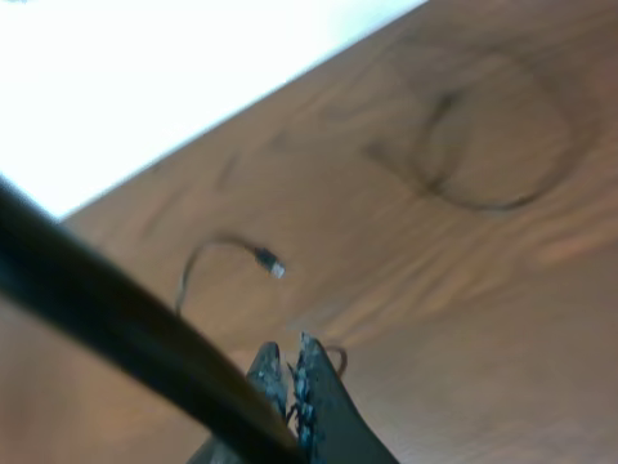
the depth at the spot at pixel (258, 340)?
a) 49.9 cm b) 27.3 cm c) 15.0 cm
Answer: a
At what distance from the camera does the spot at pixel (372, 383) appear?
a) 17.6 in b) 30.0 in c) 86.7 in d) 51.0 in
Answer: a
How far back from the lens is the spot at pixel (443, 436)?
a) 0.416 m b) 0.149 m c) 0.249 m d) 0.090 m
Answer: a
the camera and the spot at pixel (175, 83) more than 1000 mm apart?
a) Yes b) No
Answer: b
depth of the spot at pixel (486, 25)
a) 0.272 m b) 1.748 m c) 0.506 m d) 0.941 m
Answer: c
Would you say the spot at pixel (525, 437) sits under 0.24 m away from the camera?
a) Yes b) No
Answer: b
